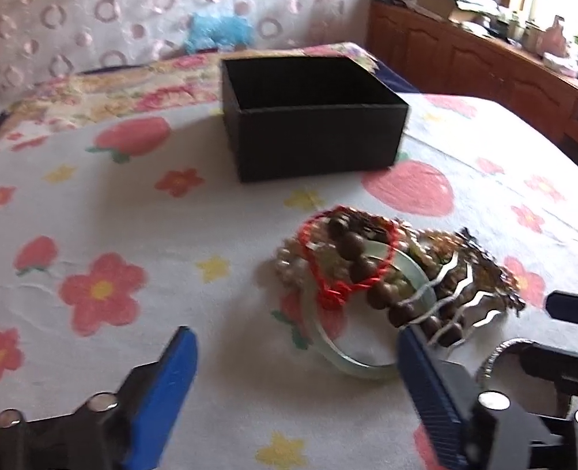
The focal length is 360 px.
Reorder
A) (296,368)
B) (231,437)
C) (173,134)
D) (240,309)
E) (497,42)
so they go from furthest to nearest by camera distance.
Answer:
1. (497,42)
2. (173,134)
3. (240,309)
4. (296,368)
5. (231,437)

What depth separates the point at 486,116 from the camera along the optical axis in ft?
1.291

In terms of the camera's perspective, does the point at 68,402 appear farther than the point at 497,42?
No

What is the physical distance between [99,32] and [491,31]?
6.872ft

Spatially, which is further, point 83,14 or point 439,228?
point 83,14

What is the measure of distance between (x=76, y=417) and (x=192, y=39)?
2.122 meters

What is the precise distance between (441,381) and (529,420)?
0.088ft

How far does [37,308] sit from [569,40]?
1.889 m

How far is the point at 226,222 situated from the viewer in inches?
8.78

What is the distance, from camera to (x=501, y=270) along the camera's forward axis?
17.9 centimetres

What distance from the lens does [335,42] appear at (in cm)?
203.6

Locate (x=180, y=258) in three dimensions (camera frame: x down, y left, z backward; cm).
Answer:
(1.3, 6.3, -20.0)

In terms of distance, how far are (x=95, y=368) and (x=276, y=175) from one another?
0.572 ft

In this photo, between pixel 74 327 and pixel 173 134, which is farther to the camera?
pixel 173 134

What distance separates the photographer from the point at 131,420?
6.8 cm

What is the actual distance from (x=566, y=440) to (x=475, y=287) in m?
0.134

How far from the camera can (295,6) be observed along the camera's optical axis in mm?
1805

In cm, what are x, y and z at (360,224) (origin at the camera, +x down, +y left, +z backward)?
(-0.6, -3.6, -17.9)

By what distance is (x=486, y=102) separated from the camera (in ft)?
1.428

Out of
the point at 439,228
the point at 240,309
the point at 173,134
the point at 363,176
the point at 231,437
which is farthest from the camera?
the point at 173,134

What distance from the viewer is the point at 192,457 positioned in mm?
122

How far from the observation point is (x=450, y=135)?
0.337m

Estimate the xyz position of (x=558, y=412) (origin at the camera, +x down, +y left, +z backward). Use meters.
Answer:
(0.094, -0.143, -0.131)
